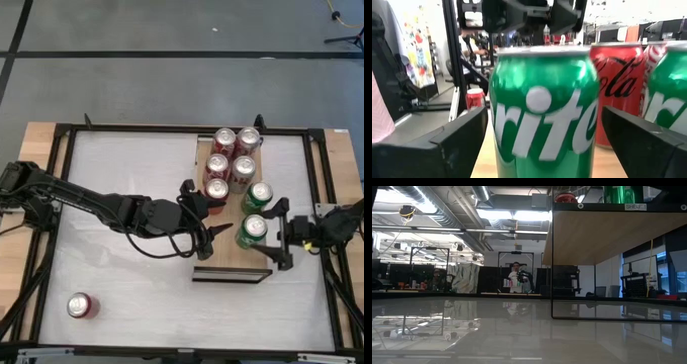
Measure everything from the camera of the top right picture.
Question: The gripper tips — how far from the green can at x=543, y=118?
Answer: 3.3cm

